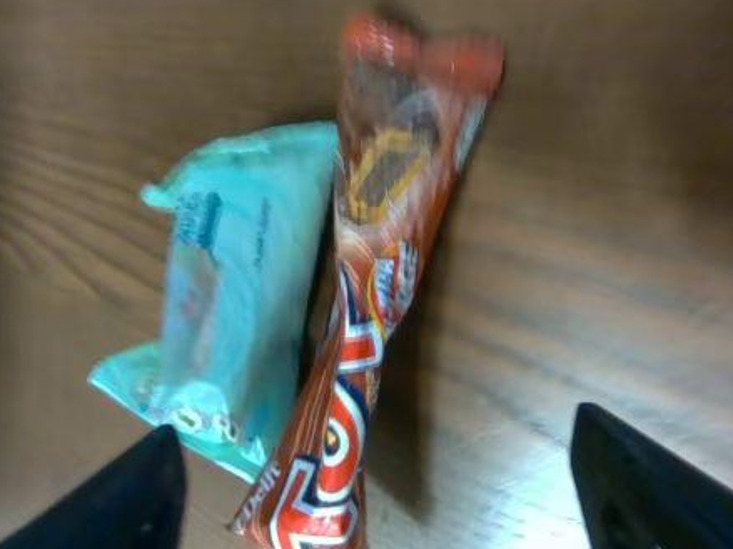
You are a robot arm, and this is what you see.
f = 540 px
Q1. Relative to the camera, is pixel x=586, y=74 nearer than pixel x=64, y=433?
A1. yep

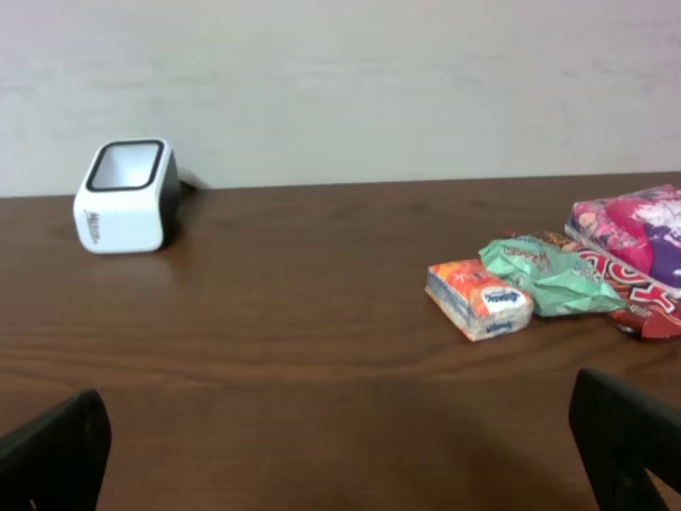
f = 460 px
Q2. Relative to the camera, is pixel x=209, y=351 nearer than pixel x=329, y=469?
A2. nope

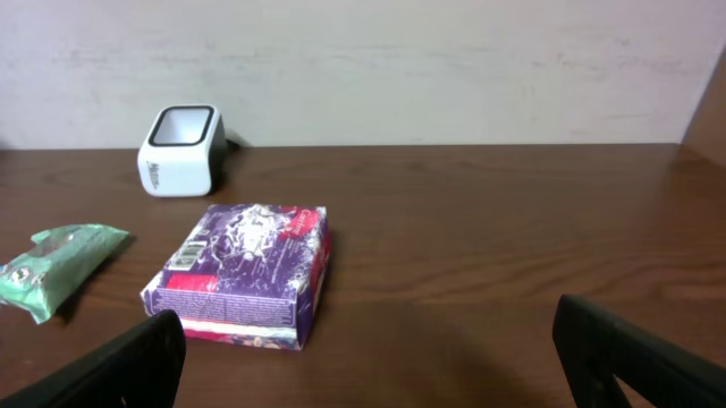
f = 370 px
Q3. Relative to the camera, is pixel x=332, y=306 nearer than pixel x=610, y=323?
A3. nope

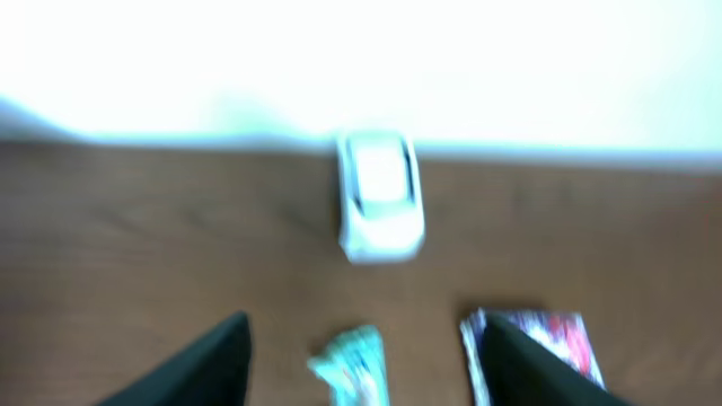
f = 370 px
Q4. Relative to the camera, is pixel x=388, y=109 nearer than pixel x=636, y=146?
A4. yep

